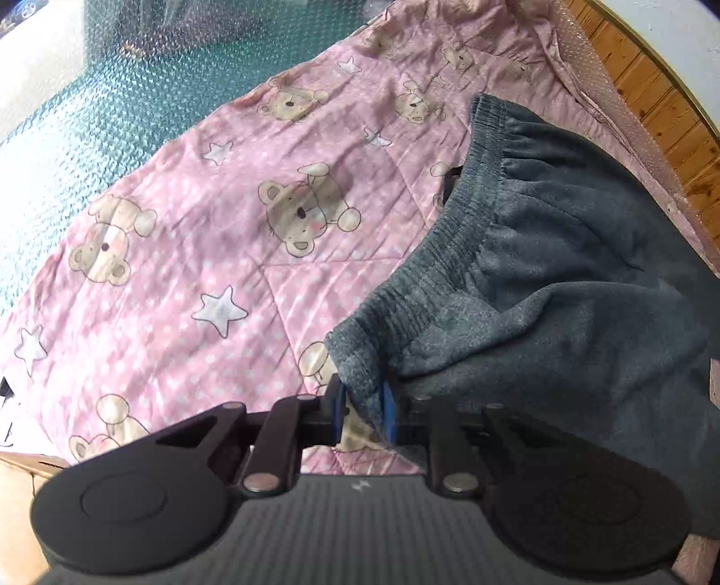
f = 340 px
Is point x=292, y=289 or point x=399, y=213 the nearer one? Reply in plain English.
For point x=292, y=289 versus point x=399, y=213, closer to the camera is point x=292, y=289.
Kindly provide the distance between point x=362, y=36 and point x=192, y=472. (in centimetres) Reply in plain English.
Between point x=362, y=36 and point x=192, y=472, the distance is 44.2 centimetres.
Between point x=205, y=118 and point x=292, y=289, how far is it? (in centimetres) Reply in plain English.
The actual distance between point x=292, y=289 and point x=205, y=118 is close to 16.9 centimetres.
Give me the depth of point x=207, y=219. (in centimetres) Reply in plain English.
Along the camera's viewing axis, point x=207, y=219 is 18.1 centimetres out.
